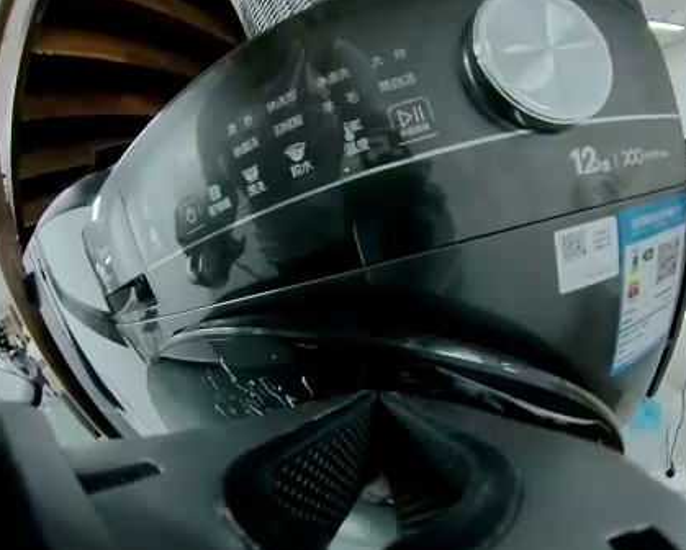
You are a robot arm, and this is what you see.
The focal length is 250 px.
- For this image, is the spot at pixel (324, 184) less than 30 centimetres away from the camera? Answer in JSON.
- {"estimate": true}
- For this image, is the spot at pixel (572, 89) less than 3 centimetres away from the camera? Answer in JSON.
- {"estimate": false}
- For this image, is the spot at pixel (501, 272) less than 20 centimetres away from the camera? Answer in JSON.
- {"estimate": true}
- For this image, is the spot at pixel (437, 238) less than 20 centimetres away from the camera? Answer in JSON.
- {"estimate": true}
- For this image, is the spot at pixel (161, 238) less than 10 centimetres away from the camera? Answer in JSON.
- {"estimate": false}
